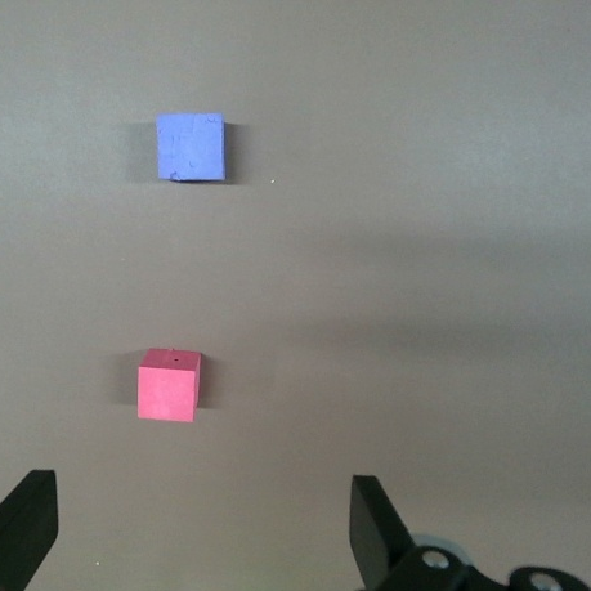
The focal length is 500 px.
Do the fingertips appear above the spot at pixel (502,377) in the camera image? no
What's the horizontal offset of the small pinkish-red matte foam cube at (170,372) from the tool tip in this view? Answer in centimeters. 5.8 left
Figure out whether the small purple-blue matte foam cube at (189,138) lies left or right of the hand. left
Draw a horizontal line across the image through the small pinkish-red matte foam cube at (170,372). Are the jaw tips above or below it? below
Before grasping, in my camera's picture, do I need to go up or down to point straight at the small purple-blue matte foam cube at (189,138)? up
